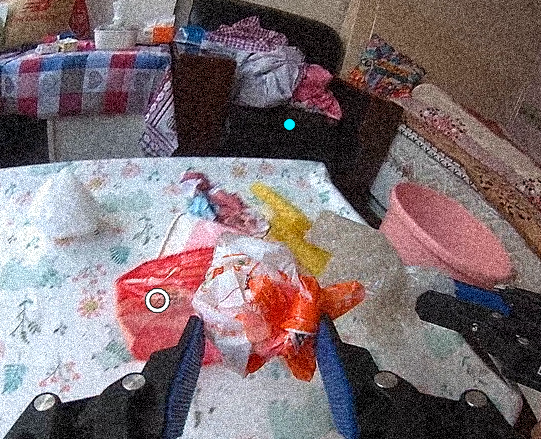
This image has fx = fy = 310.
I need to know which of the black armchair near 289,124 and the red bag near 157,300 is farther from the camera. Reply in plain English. Probably the black armchair.
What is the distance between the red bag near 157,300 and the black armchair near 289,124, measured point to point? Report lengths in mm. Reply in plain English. They're about 1010 millimetres apart.
